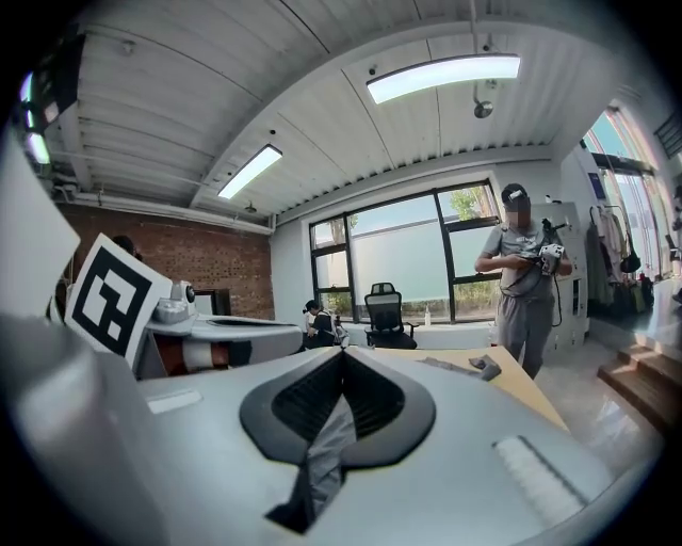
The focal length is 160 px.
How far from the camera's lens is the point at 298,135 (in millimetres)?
1432

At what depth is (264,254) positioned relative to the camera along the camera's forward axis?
352.2cm

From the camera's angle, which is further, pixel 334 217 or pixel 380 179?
pixel 334 217

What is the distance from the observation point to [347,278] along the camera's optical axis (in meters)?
3.006

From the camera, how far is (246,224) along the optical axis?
281.0cm

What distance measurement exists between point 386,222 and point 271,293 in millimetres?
2969

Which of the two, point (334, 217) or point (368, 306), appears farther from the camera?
point (334, 217)

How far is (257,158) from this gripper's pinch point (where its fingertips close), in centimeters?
183.0

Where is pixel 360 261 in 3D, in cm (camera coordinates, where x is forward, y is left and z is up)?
(290.0, -24.9, 14.6)

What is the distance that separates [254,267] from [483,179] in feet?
14.987

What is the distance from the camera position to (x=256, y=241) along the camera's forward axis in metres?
3.349

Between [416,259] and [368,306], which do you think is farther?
[416,259]

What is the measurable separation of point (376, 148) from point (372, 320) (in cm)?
223.1

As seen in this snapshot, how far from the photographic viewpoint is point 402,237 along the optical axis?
2558 millimetres

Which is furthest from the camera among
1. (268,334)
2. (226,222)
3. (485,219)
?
(226,222)

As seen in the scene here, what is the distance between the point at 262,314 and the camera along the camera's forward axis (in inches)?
130.24

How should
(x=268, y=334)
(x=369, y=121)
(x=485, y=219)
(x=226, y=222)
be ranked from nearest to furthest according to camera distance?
1. (x=268, y=334)
2. (x=369, y=121)
3. (x=485, y=219)
4. (x=226, y=222)

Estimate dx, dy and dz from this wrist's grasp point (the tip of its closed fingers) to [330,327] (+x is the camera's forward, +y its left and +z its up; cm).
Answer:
(211.8, 22.4, -78.1)

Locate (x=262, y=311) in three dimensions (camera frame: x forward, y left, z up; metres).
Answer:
(3.312, 1.892, -0.946)

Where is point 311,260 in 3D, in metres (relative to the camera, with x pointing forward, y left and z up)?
(3.341, 0.744, 0.192)

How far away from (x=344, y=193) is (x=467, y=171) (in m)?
1.928

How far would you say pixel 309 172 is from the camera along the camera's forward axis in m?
2.122

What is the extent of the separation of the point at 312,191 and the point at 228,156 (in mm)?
1555

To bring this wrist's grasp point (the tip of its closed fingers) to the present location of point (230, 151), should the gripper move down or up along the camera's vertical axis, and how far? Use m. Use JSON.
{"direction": "up", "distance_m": 1.267}

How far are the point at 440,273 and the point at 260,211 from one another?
3.628 metres

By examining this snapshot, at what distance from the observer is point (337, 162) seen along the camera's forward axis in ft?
6.504

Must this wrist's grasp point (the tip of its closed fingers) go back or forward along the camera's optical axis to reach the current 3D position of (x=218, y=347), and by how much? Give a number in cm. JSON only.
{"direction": "back", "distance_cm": 2.2}
